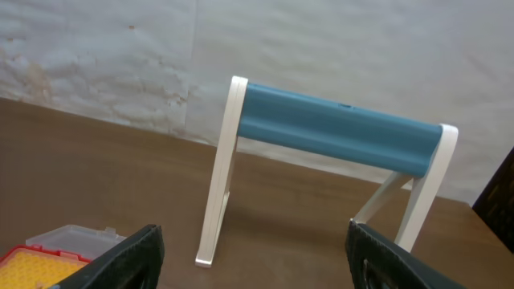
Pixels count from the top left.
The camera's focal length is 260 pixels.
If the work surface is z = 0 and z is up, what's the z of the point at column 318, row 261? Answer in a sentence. Its height is 0.0 cm.
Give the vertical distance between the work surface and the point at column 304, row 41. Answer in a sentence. It's 30.4 cm up.
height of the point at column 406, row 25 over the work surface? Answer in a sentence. It's 38.1 cm up.
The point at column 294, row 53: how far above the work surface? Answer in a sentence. Its height is 27.5 cm.
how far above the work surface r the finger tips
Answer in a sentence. I'd estimate 31.2 cm.
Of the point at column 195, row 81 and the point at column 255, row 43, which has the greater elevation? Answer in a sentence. It's the point at column 255, row 43.
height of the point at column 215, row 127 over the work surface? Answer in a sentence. It's 5.3 cm up.
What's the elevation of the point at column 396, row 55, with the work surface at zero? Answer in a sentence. It's 32.1 cm up.
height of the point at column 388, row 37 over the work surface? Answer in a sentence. It's 35.1 cm up.
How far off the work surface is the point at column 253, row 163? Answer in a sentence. It's 0.0 cm up.
